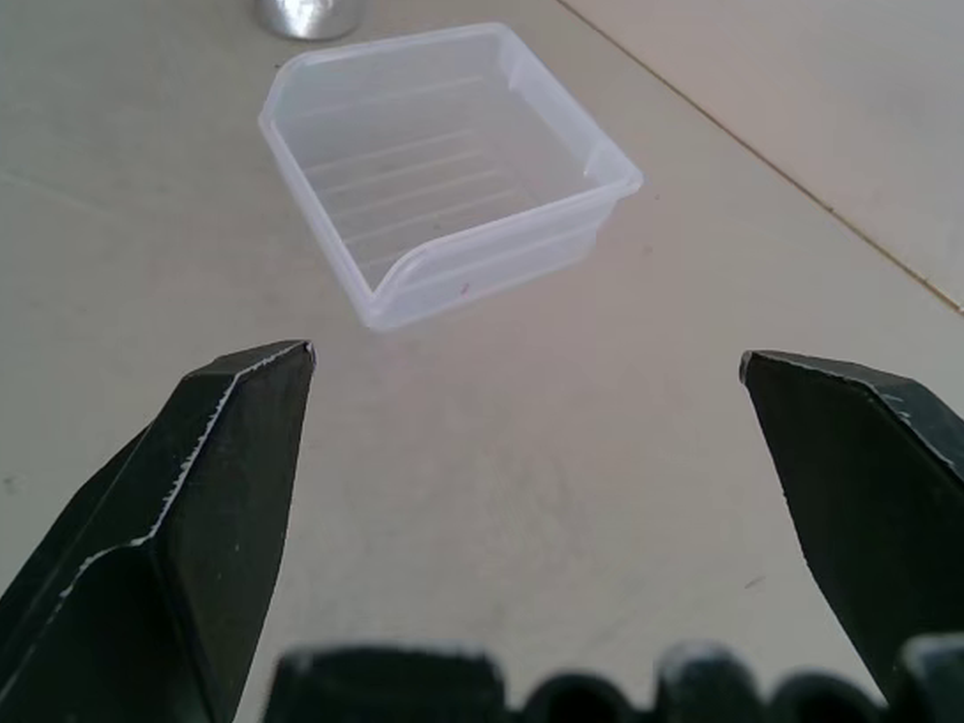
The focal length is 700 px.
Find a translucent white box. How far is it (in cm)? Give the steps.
Pixel: (450, 175)
Endpoints: (399, 37), (512, 285)
Size in pixels = √((512 - 399)² + (285 - 37)²) = 273 px
True size ≈ 11.1 cm
Depth = focal length × true size / size in pixels = 700 × 11.1 / 273 = 28.5 cm
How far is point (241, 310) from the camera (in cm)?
23.9
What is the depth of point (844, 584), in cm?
7.9
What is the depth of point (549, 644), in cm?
19.2
